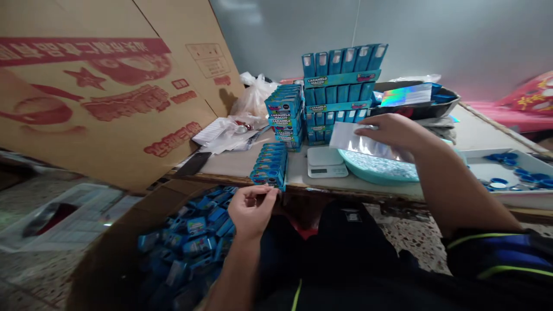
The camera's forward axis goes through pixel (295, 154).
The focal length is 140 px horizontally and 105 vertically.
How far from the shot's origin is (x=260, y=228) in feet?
0.802

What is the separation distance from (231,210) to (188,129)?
615 millimetres

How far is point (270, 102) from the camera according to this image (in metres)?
0.374

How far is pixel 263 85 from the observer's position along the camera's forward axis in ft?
2.568

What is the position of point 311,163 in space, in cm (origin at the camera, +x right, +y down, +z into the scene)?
(5.8, 4.2, 49.7)

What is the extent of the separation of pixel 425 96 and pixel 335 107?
1.399ft

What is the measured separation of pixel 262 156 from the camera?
459mm

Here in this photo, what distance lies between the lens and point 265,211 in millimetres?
243

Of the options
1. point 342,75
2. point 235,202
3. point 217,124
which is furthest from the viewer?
point 217,124

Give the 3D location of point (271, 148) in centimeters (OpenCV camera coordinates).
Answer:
(-8.4, -2.8, 49.1)

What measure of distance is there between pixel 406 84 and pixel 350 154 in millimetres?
670

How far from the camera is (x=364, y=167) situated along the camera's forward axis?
39.5 centimetres

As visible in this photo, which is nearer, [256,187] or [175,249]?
[256,187]

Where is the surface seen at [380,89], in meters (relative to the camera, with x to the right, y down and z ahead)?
(0.452, -0.459, 0.732)

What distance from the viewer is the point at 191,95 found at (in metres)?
0.617

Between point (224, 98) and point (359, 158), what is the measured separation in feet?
2.791

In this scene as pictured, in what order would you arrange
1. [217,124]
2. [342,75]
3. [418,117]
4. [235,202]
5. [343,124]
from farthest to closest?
[217,124], [418,117], [342,75], [343,124], [235,202]

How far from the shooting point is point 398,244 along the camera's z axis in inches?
33.52

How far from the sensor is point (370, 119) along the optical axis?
0.275m

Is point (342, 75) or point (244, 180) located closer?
point (342, 75)

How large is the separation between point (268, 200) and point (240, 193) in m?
0.053

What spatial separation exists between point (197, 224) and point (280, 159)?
671mm

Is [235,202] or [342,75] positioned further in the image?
[342,75]
